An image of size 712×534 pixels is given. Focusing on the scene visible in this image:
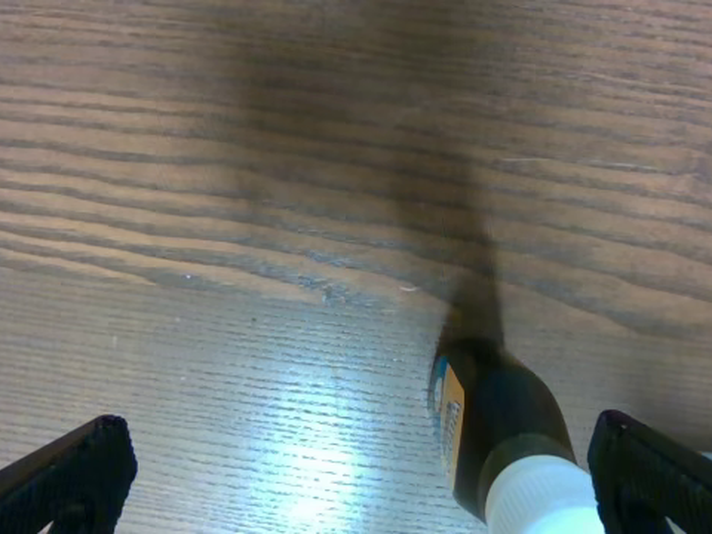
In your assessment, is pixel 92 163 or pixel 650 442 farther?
pixel 92 163

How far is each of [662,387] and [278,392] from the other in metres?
0.17

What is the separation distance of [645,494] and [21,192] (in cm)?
24.7

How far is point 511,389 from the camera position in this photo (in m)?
0.15

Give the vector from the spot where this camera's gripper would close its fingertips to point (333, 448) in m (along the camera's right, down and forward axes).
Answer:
(-0.008, 0.049, 0.123)

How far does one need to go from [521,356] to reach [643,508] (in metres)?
0.14

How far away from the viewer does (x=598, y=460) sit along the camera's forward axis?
0.09m

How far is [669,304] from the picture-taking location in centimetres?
21.3

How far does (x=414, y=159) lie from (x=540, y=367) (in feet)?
0.35

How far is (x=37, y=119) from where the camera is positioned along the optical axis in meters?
0.21

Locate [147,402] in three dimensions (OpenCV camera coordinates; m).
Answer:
(-0.095, 0.062, 0.217)

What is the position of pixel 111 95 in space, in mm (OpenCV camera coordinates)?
(-106, -74, 207)

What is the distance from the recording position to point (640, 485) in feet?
0.26

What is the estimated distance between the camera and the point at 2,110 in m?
0.21

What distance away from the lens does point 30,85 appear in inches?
8.14

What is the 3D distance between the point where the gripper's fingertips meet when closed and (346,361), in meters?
0.12

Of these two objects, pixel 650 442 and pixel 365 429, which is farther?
pixel 365 429

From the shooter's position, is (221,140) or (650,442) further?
(221,140)

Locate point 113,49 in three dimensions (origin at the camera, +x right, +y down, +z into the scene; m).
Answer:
(-0.105, -0.094, 0.205)

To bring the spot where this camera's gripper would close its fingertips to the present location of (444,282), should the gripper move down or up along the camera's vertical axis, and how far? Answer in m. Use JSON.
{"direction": "up", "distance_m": 0.027}

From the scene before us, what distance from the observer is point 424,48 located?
0.20 meters

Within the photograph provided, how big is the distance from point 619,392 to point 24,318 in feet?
0.89

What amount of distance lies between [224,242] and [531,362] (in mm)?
146

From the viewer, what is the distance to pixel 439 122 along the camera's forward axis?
207 mm

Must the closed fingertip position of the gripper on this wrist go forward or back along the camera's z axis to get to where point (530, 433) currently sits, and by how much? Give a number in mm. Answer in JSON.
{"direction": "forward", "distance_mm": 38}
